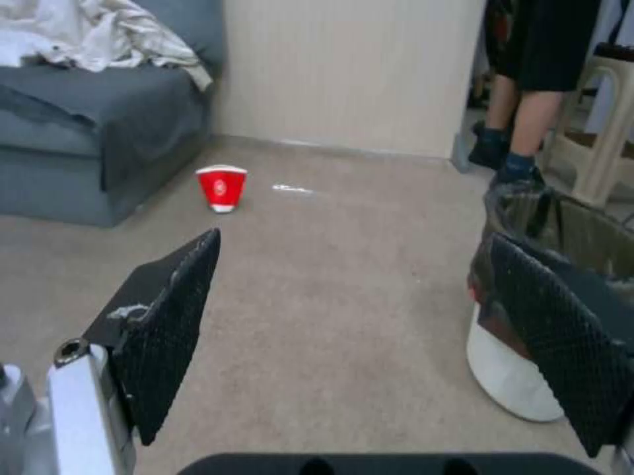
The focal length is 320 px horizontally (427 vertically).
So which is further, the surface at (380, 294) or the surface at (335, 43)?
surface at (335, 43)
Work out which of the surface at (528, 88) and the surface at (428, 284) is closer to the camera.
surface at (428, 284)
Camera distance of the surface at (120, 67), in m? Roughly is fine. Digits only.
1.06
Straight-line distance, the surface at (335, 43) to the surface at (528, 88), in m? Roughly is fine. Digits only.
0.79
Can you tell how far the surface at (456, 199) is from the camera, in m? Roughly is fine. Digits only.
1.26
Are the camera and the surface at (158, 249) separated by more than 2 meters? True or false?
false
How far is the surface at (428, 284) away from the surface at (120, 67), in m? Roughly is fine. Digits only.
1.10
